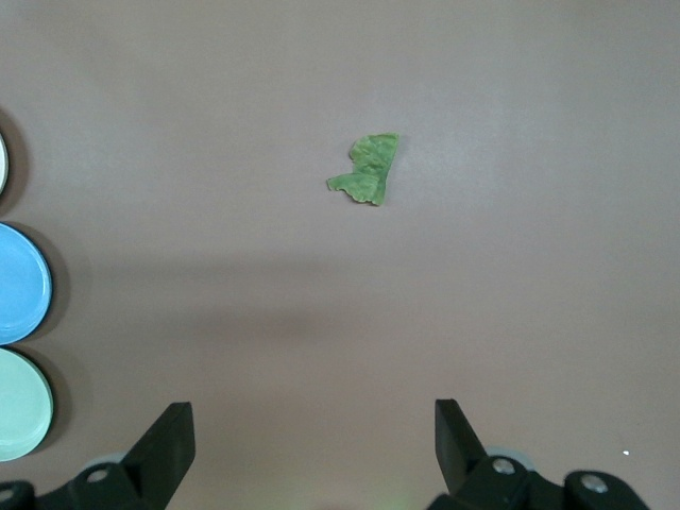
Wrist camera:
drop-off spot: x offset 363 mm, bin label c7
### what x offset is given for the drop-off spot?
363 mm

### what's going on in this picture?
a torn bit of green leaf lies on a plain greyish surface, with round blue, pale green and whitish things along the left edge and two black gripper fingers at the bottom.

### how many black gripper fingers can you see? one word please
two

### From where this photo was taken, how far away is the dark green lettuce @ (x=367, y=171)? (Unit: metres)
0.613 m

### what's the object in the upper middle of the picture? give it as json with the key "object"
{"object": "piece of green leaf"}

### What's the z-distance of the spot at (x=576, y=385) from the camera? (Unit: metres)
0.651 m

### In the actual world, the spot at (x=232, y=386) is how far from the dark green lettuce @ (x=367, y=171)? (Unit: metres)
0.409 m

